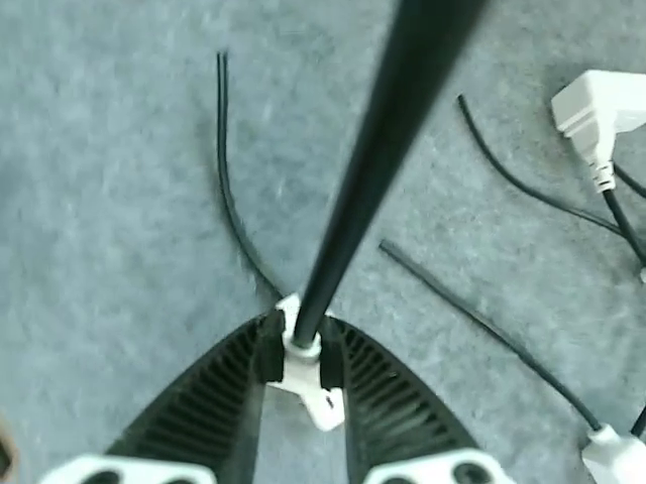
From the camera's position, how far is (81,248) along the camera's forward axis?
0.21 meters

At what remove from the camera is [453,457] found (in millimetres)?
77

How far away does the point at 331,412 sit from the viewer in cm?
19.0

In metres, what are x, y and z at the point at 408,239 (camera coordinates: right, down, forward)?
(0.037, -0.002, 0.225)

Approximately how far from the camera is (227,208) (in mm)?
216

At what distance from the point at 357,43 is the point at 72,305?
191 millimetres

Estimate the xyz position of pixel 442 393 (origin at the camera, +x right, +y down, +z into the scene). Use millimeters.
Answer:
(50, 70, 210)

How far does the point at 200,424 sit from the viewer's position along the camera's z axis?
0.279ft

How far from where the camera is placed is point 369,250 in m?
0.22

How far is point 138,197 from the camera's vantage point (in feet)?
0.70

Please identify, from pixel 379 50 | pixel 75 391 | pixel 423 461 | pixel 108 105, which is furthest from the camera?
pixel 379 50

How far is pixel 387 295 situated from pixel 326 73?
12.1 centimetres

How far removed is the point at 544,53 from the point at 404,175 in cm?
11.5

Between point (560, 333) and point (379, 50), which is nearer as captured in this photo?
point (560, 333)

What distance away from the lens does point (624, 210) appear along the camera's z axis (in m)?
0.24

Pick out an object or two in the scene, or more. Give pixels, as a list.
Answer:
- cord [373,171]
- white plug [304,366]

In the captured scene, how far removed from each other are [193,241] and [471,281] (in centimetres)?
13.5
